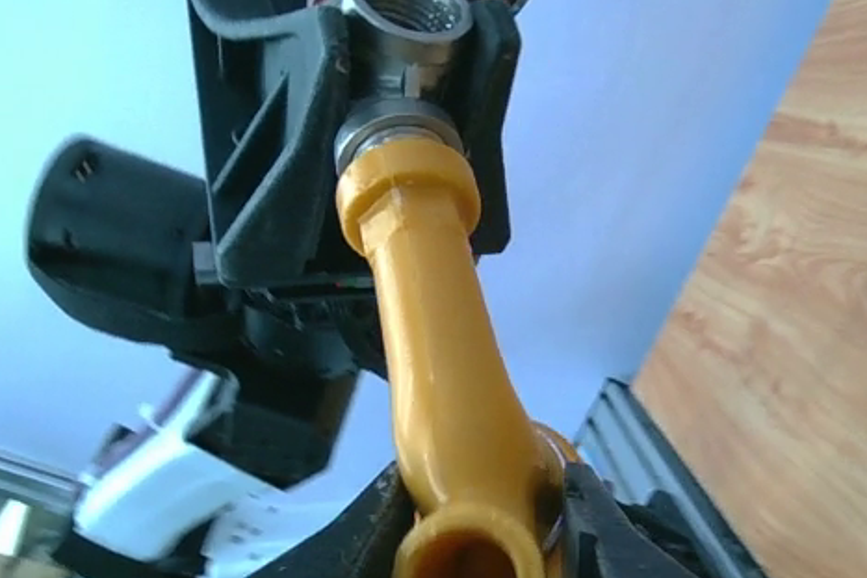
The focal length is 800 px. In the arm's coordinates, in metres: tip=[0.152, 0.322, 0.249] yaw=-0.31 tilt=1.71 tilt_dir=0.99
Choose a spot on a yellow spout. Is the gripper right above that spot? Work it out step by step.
Yellow spout: pixel (481, 465)
Spot straight below the gripper: right of the image
Offset right in the image ≈ 0.018 m (measured parallel to the ground, though from here the point appears left of the landing spot)
Offset up in the image ≈ -0.020 m
Image right, in the arm's axes = (cos(yaw), sin(yaw)) = (cos(-0.31), sin(-0.31)) = (0.952, -0.305)
Image up, in the arm's axes = (-sin(yaw), cos(yaw)) = (0.305, 0.952)
Move = offset right × image right + offset up × image up = 0.018 × (0.952, -0.305) + (-0.020) × (0.305, 0.952) = (0.011, -0.025) m
Goal = tip + move = (0.152, 0.322) + (0.011, -0.025) = (0.163, 0.297) m
Length of the move = √(0.011² + (-0.025)²) = 0.027 m
Lined up (within 0.02 m)? 0.027 ≥ 0.02, so no
